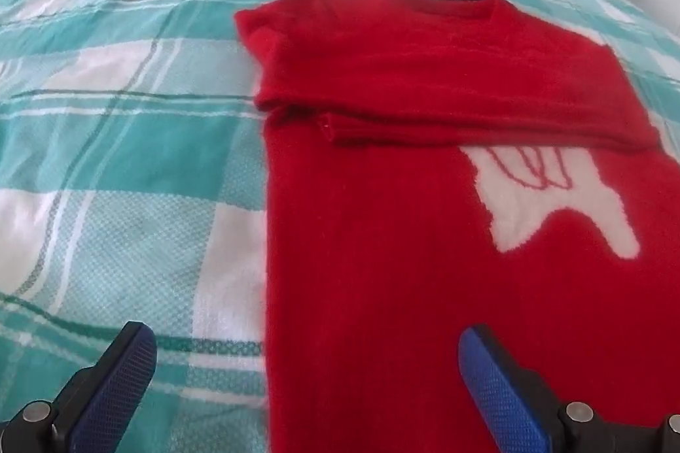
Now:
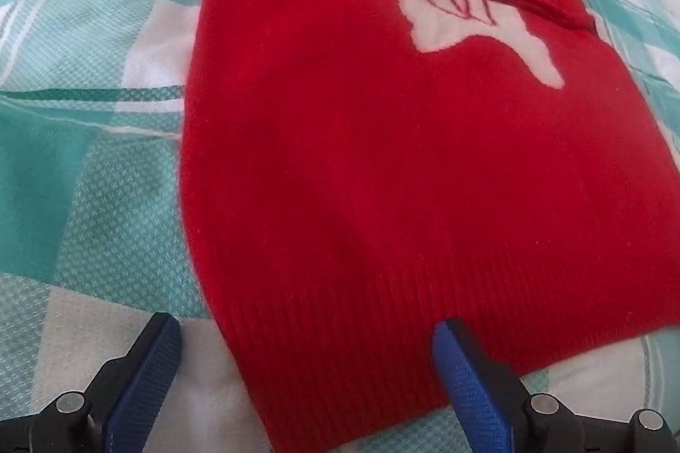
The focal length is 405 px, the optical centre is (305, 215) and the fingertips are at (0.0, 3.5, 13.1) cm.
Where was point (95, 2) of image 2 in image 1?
[149, 208]
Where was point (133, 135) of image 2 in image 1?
[214, 405]
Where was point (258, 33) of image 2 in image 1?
[334, 263]
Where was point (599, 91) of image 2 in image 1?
[671, 240]
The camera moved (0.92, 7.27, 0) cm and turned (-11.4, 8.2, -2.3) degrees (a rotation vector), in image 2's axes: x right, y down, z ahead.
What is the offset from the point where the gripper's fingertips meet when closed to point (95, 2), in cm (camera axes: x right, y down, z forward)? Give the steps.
In image 1: (149, 208)
Lens distortion: too large to triangulate
Estimated depth: about 18.0 cm
Right of the camera: about -11.6 cm
Down from the camera: about -11.8 cm
From the fingertips = (right, down, depth) - fingertips = (-11.6, -11.8, 18.0) - (0.0, 3.5, 13.1) = (-11.6, -15.3, 4.9) cm
Between the fingers? no
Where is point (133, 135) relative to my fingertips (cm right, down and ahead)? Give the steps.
In image 1: (214, 405)
Lens distortion: too large to triangulate
Estimated depth: about 14.3 cm
Right of the camera: about -6.6 cm
Down from the camera: about -3.1 cm
From the fingertips = (right, down, depth) - fingertips = (-6.6, -3.1, 14.3) - (0.0, 3.5, 13.1) = (-6.6, -6.6, 1.2) cm
Between the fingers? no
